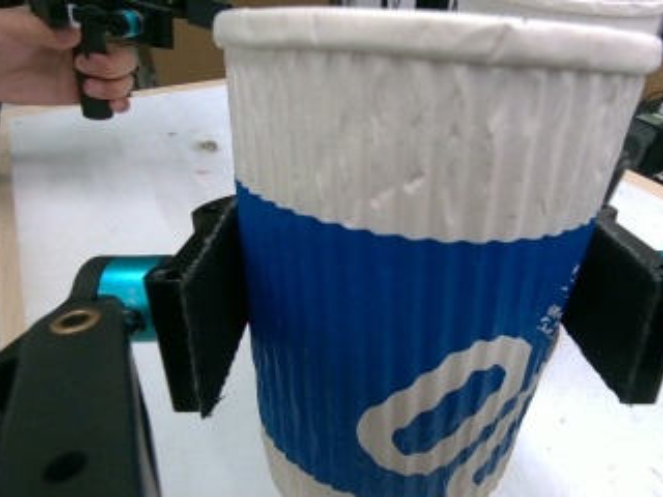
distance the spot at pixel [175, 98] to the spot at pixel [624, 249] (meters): 0.589
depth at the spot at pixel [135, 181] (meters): 0.410
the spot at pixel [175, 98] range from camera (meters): 0.576
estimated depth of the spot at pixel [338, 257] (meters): 0.065
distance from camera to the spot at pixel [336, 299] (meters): 0.069
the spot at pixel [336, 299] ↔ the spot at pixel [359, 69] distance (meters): 0.033
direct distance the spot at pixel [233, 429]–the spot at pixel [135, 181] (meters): 0.270
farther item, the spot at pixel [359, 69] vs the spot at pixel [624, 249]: spot at pixel [624, 249]
